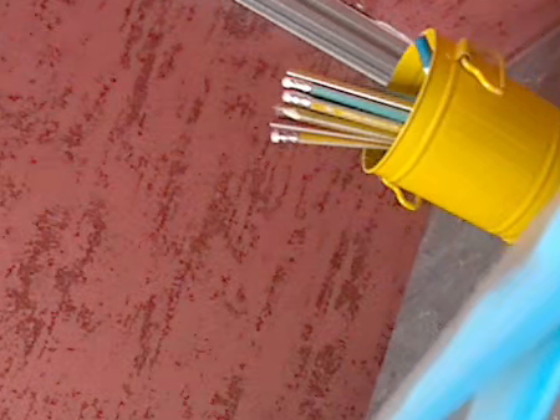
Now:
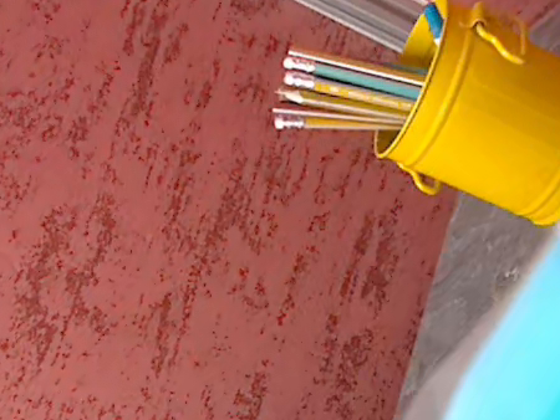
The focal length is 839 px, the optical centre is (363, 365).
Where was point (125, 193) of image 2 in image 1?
[115, 198]
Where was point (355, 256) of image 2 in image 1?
[331, 270]
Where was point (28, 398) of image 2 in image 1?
[13, 388]
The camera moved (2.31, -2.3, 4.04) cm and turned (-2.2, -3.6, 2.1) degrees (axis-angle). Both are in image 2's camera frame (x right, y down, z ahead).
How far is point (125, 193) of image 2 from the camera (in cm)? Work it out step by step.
In image 1: (115, 198)
Lens distortion: small, but non-square pixels can throw off triangulation
Estimated depth ≈ 69.3 cm
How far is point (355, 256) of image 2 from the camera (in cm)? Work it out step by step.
In image 1: (331, 270)
Lens distortion: small, but non-square pixels can throw off triangulation
Estimated depth ≈ 75.2 cm
